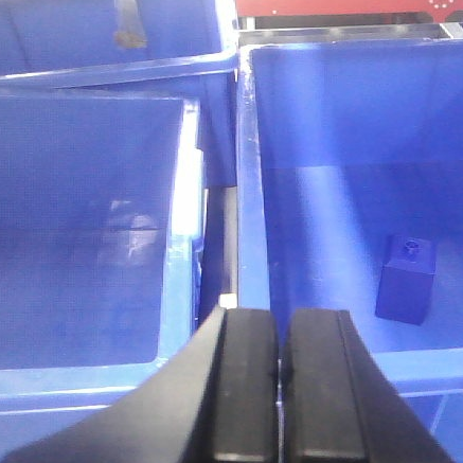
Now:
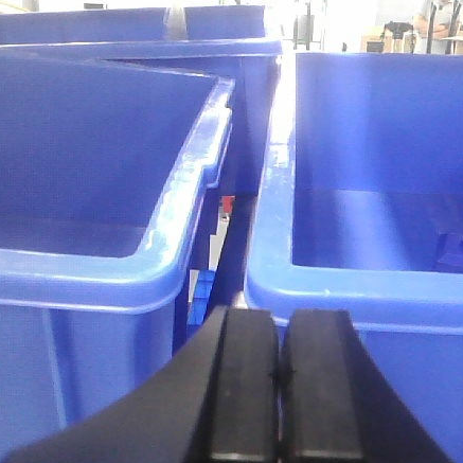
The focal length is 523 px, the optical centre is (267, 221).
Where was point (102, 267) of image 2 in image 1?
[133, 376]
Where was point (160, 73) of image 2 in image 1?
[128, 100]
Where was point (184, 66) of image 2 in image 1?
[149, 87]
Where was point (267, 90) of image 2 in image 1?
[228, 99]
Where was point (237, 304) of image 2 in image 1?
[222, 305]
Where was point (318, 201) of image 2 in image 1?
[282, 182]
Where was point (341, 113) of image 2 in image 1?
[297, 101]
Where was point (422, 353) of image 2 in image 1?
hidden
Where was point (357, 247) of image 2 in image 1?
[320, 231]
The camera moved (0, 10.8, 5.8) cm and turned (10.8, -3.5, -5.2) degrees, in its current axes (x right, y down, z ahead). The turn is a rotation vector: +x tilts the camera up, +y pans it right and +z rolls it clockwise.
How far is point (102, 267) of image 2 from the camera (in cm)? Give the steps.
Match in image 1: (133, 376)
Lens distortion: small
Corrected for the turn = (133, 376) rotated by (-10.8, 3.5, 5.2) degrees = (139, 475)
Parallax in y = 475 - 267 = 208 px
Pixels from centre = 475 - 221 = 254 px
Depth = (focal length * move down - pixels from centre * move ahead) / parallax = (523 * 10.8 - 254 * 5.8) / 208 = (5648.4 - 1473.2) / 208 = 4175.2 / 208 = 20.1 cm
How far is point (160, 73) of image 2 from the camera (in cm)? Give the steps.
Match in image 1: (128, 100)
Lens distortion: small
Corrected for the turn = (128, 100) rotated by (-10.8, 3.5, 5.2) degrees = (172, 191)
Parallax in y = 191 - 73 = 118 px
Pixels from centre = 191 - 221 = -30 px
Depth = (focal length * move down - pixels from centre * move ahead) / parallax = (523 * 10.8 - (-30) * 5.8) / 118 = (5648.4 - (-174)) / 118 = 5822.4 / 118 = 49.3 cm
